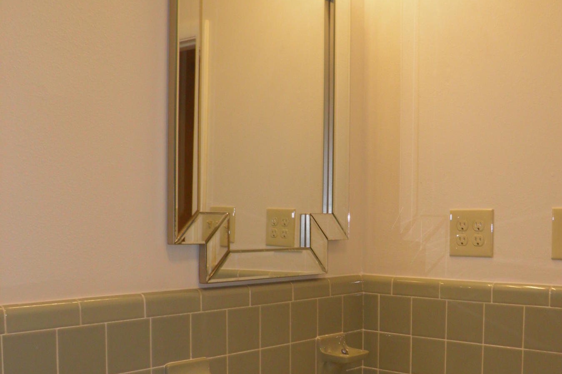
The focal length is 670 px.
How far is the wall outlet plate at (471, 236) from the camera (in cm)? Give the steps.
Edges: (471, 209), (471, 256)
Actual size ≈ 12.6 cm
Apparent size = 256 − 209 = 47 px
Distance = focal length × actual size ÷ apparent size = 670 × 12.6 ÷ 47 = 179.6 cm
